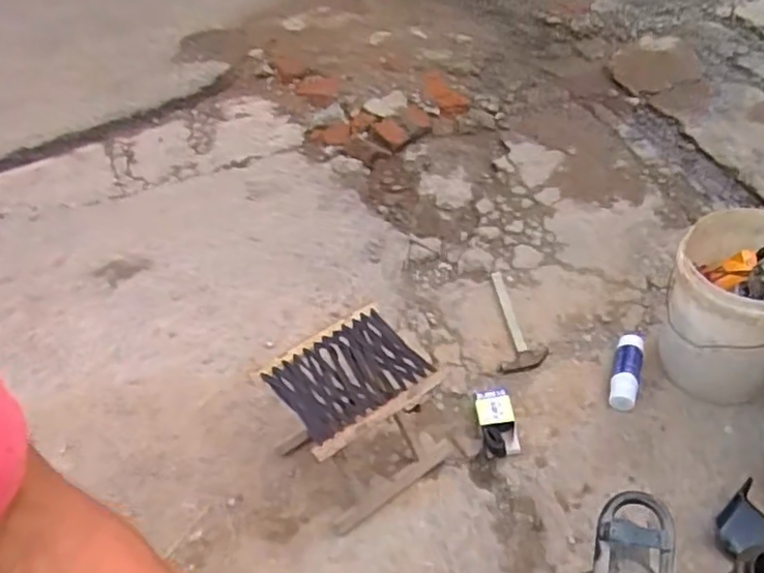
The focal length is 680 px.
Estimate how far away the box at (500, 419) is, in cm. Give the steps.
Opposite edges: (489, 390), (503, 457)
Real size ≈ 15.1 cm
Size in pixels = √((503 - 489)² + (457 - 390)²) = 68 px
Distance = focal length × real size / size in pixels = 680 × 15.1 / 68 = 151.0 cm
